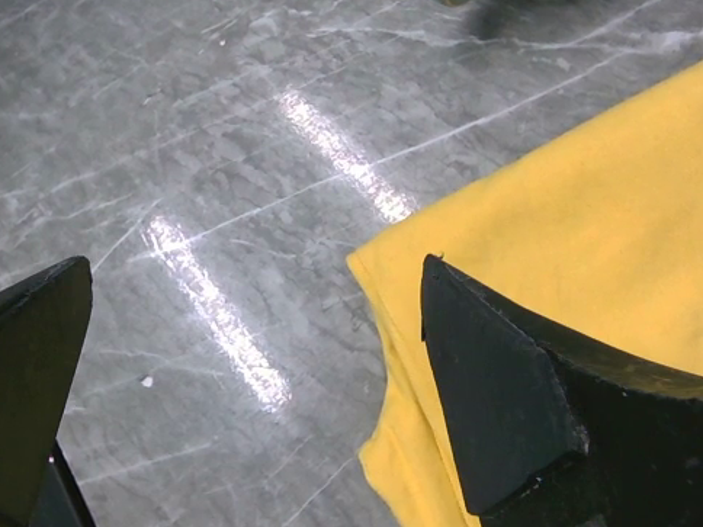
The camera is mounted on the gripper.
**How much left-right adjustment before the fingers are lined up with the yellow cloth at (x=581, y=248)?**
right 6.0 in

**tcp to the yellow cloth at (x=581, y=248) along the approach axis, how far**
3.0 in

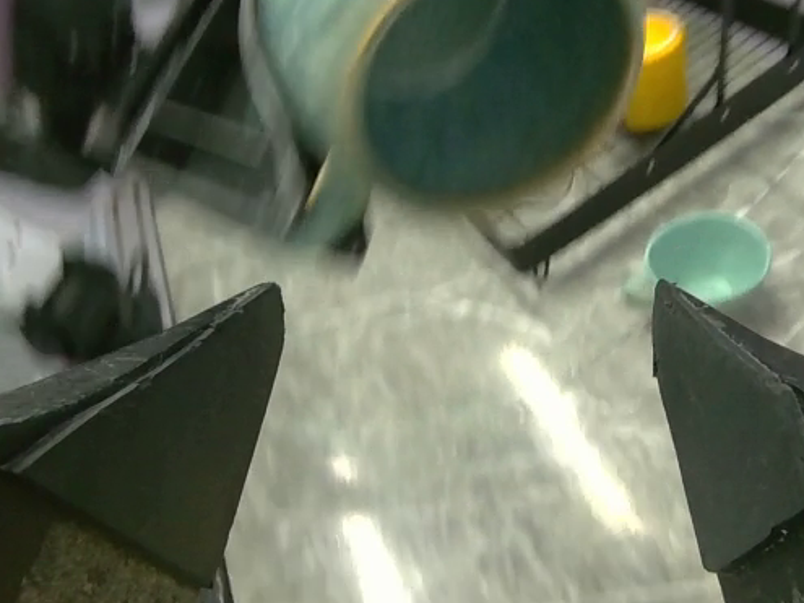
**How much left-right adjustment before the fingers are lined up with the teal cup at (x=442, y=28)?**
left 0.3 in

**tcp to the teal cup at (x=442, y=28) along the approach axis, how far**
3.2 in

